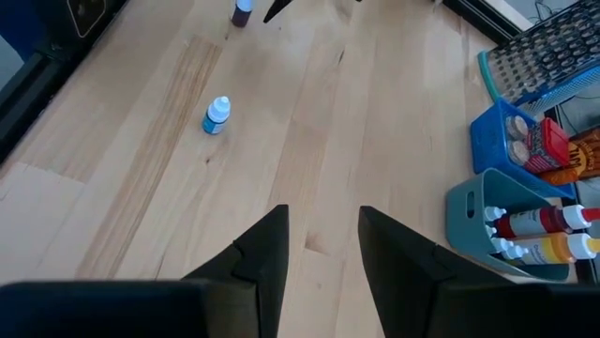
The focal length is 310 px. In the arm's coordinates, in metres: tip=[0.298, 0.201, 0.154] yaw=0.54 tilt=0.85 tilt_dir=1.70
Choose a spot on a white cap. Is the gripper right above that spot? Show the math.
White cap: pixel (219, 108)
Going straight down, the gripper lands at: (225, 262)
Gap right in the picture ≈ -0.026 m
Gap up in the picture ≈ 0.118 m
Picture right, in the arm's axes = (cos(yaw), sin(yaw)) = (cos(0.54), sin(0.54)) = (0.858, 0.514)
Picture up, in the arm's axes = (-sin(yaw), cos(yaw)) = (-0.514, 0.858)
Move = gap right × picture right + gap up × picture up = -0.026 × (0.858, 0.514) + 0.118 × (-0.514, 0.858) = (-0.083, 0.088) m
New position = tip + move = (0.298, 0.201) + (-0.083, 0.088) = (0.215, 0.289) m
Length of the move = √((-0.083)² + 0.088²) = 0.121 m
Lined up (within 0.02 m)? 0.121 ≥ 0.02, so no
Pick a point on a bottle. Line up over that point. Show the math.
Bottle: pixel (548, 220)
Going straight down, the gripper lands at: (225, 262)
Gap right in the picture ≈ 0.375 m
Gap up in the picture ≈ 0.061 m
Picture right, in the arm's axes = (cos(yaw), sin(yaw)) = (cos(0.54), sin(0.54)) = (0.858, 0.514)
Picture up, in the arm's axes = (-sin(yaw), cos(yaw)) = (-0.514, 0.858)
Move = gap right × picture right + gap up × picture up = 0.375 × (0.858, 0.514) + 0.061 × (-0.514, 0.858) = (0.290, 0.245) m
New position = tip + move = (0.298, 0.201) + (0.290, 0.245) = (0.588, 0.446) m
Length of the move = √(0.290² + 0.245²) = 0.380 m
Lined up to begin with (within 0.02 m)? 0.380 ≥ 0.02, so no
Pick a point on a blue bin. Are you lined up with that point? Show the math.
Blue bin: pixel (488, 130)
Going straight down, the gripper lands at: (225, 262)
Gap right in the picture ≈ 0.358 m
Gap up in the picture ≈ 0.198 m
Picture right, in the arm's axes = (cos(yaw), sin(yaw)) = (cos(0.54), sin(0.54)) = (0.858, 0.514)
Picture up, in the arm's axes = (-sin(yaw), cos(yaw)) = (-0.514, 0.858)
Move = gap right × picture right + gap up × picture up = 0.358 × (0.858, 0.514) + 0.198 × (-0.514, 0.858) = (0.205, 0.354) m
New position = tip + move = (0.298, 0.201) + (0.205, 0.354) = (0.503, 0.555) m
Length of the move = √(0.205² + 0.354²) = 0.409 m
Lined up (within 0.02 m)? 0.409 ≥ 0.02, so no
